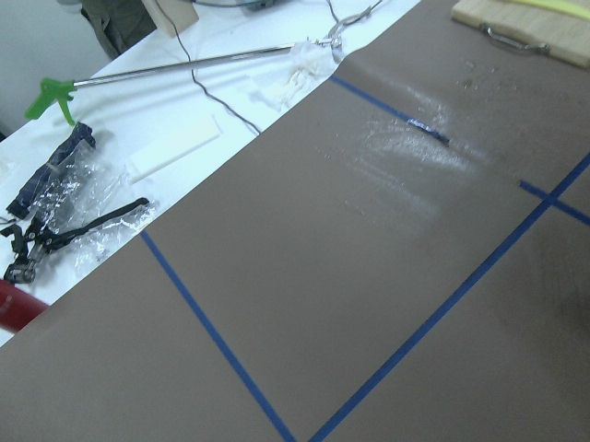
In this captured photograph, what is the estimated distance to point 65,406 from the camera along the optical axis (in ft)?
1.690

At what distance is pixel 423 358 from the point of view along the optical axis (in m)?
0.441

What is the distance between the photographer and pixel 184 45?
966 mm

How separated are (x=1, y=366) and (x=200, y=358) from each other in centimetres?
28.8

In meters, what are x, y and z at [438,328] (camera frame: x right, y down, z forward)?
(0.150, 0.111, 0.452)

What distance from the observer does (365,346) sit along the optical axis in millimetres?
462

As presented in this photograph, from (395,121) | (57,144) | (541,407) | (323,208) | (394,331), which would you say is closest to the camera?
(541,407)

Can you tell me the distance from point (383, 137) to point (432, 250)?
0.180 m

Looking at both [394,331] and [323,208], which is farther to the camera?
[323,208]

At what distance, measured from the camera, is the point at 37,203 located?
0.776 meters

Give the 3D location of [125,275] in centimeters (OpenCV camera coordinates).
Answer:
(-23.1, 7.1, 58.5)

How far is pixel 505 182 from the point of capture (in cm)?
51.1

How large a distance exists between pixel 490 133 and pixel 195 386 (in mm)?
475

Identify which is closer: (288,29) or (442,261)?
(442,261)

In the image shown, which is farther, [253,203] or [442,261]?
[253,203]

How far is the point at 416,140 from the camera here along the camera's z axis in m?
0.572

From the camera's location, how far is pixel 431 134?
57.0 cm

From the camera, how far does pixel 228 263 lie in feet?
1.813

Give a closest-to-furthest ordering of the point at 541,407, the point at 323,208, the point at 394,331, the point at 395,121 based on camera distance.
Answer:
the point at 541,407 → the point at 394,331 → the point at 323,208 → the point at 395,121

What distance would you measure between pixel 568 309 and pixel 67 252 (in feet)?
2.432

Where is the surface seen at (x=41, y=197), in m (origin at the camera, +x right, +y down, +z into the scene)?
(-0.462, -0.047, 0.777)

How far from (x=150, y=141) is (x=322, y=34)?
0.402 m

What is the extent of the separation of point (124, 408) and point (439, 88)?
580mm
